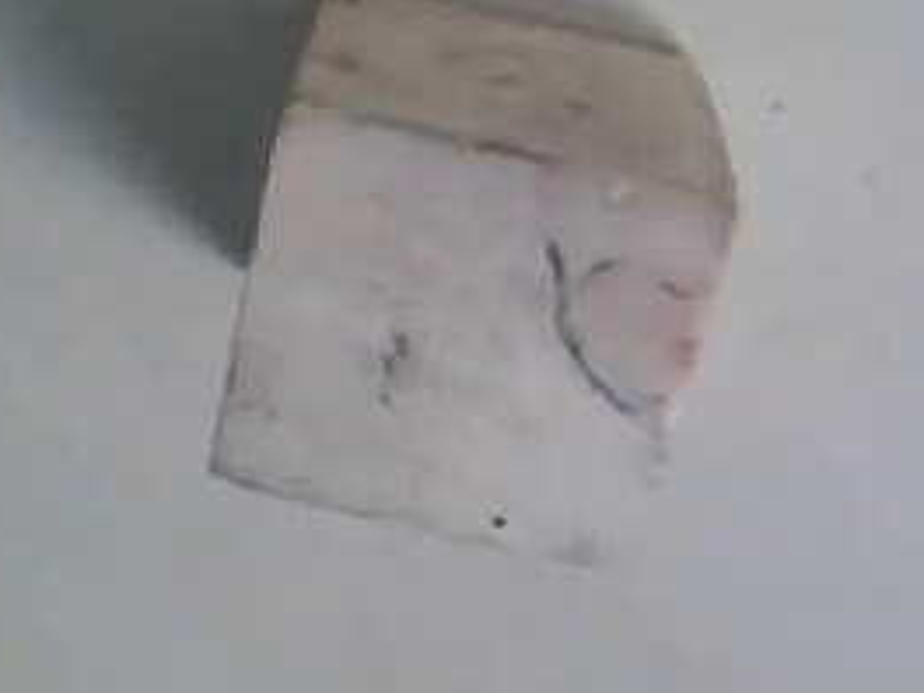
the small cube seen at [495, 218] grip opening	3.9 centimetres
the small cube seen at [495, 218] depth	14.9 centimetres
